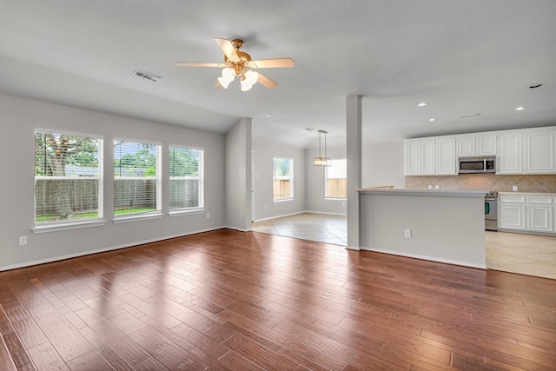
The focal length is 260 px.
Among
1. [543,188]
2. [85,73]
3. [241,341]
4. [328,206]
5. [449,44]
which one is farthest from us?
[328,206]

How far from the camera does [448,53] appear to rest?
2893mm

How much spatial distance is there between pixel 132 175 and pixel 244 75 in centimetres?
354

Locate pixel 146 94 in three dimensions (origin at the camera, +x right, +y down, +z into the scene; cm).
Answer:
(-221, -153, 436)

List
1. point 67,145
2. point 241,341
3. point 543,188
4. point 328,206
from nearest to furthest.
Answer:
point 241,341, point 67,145, point 543,188, point 328,206

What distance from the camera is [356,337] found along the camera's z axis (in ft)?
6.61

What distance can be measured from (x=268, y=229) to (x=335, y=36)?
477cm

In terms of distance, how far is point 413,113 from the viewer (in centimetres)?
553

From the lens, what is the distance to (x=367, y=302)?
8.49 ft

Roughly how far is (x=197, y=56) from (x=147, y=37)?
56 centimetres

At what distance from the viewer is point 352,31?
2475 millimetres

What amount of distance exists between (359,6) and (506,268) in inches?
153

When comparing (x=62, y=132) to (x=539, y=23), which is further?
(x=62, y=132)

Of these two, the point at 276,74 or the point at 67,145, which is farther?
the point at 67,145

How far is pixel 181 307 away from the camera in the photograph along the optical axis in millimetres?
2506

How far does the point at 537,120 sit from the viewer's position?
5719mm

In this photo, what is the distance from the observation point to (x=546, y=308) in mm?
2441

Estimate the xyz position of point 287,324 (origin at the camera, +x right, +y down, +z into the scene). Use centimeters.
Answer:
(8, 118, 221)

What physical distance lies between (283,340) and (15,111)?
461 cm

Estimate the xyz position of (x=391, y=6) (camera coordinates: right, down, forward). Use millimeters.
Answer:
(917, -1448, 2102)

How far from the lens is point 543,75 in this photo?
137 inches

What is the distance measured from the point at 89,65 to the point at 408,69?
4009 millimetres
